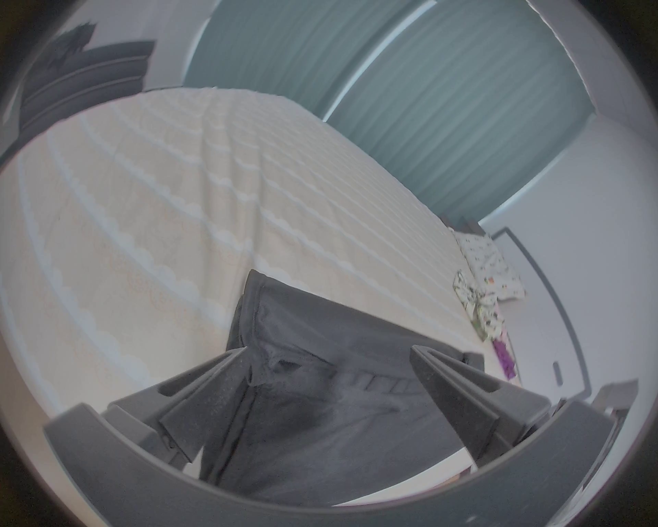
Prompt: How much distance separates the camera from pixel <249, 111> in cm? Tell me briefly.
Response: 42.7 cm from the camera.

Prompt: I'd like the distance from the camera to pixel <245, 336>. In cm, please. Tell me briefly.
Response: It's 12.8 cm away.

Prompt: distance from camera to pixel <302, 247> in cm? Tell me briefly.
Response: Maybe 24.6 cm.

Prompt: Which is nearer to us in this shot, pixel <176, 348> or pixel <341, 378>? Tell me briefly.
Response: Pixel <176, 348>, by the look of it.

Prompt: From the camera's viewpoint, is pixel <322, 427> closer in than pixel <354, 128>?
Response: Yes

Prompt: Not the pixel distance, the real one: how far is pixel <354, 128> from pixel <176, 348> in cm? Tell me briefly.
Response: approx 162.5 cm

